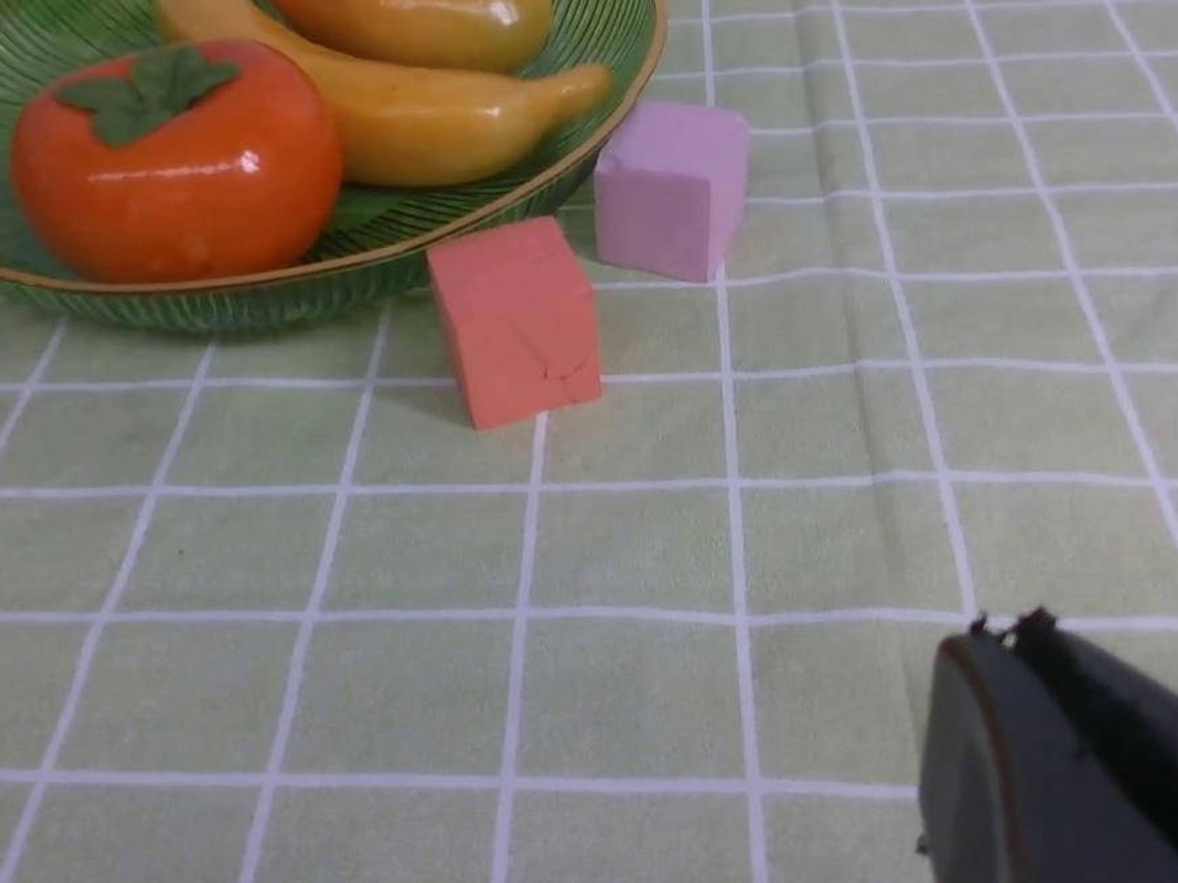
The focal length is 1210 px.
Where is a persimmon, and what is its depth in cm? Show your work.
Pixel: (176, 142)
Opposite edges: (11, 182), (341, 145)
Size in the image = sqrt((341 - 11)**2 + (182 - 145)**2) = 332 px
Real size ~ 8.7 cm
Depth = focal length * real size / size in the image = 1210 * 8.7 / 332 = 31.7 cm
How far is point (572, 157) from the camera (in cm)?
33.0
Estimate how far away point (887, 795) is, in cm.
22.8
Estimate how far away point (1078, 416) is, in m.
0.293
